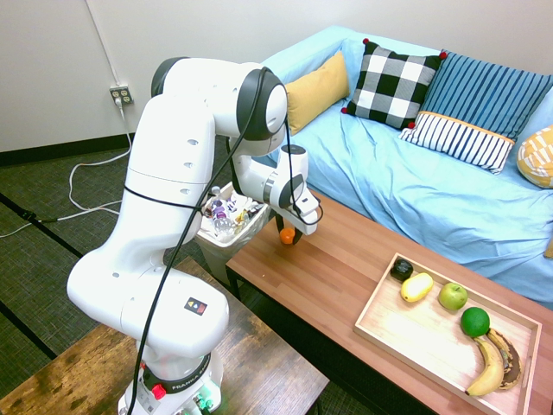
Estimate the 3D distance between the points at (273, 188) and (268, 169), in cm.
5.7
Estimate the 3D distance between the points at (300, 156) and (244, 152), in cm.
19.7
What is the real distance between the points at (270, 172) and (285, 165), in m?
0.042
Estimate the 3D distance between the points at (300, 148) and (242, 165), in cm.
18.5
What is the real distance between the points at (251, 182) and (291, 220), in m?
0.228
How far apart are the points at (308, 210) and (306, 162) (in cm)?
14.0
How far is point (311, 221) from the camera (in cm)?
100.0
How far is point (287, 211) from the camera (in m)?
1.056
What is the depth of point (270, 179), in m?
0.877
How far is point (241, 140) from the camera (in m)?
0.736
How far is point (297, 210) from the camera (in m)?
0.983
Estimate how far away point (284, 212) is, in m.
1.070
